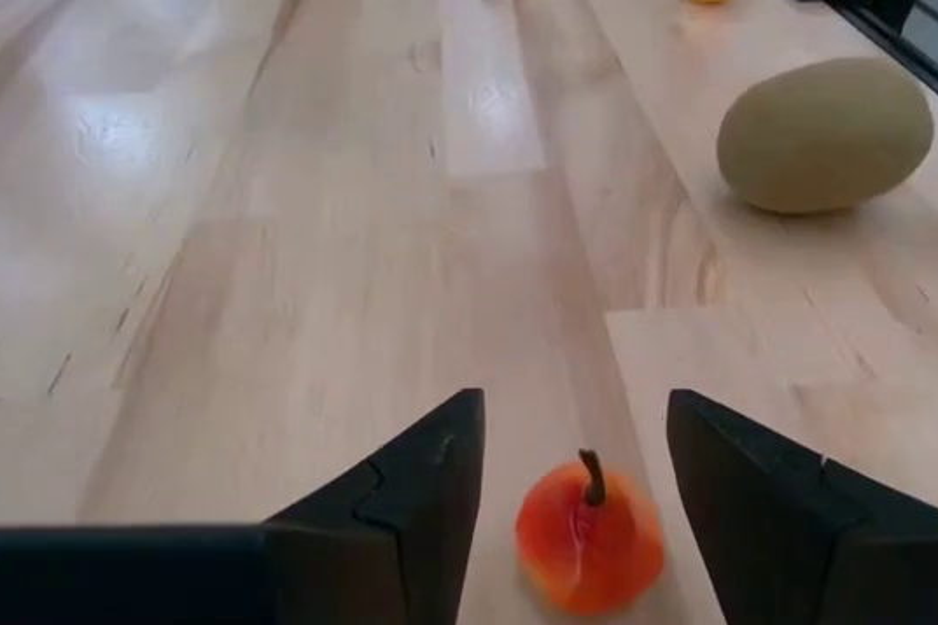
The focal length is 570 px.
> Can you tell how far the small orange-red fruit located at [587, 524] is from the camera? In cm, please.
11.5 cm
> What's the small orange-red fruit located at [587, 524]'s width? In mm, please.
28 mm
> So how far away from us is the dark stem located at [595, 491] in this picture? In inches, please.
4.6 in
